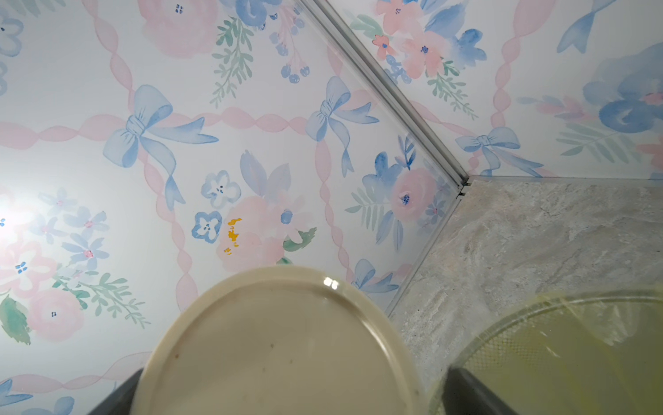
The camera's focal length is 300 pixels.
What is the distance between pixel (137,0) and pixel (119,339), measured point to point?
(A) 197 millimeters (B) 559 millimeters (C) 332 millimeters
(B) 559 millimeters
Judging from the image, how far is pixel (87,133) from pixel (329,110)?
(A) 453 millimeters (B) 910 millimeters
(A) 453 millimeters
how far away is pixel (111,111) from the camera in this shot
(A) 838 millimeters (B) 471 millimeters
(B) 471 millimeters
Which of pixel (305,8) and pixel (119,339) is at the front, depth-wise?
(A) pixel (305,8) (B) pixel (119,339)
(B) pixel (119,339)
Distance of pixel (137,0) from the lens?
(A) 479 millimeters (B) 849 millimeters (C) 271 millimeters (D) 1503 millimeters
(A) 479 millimeters
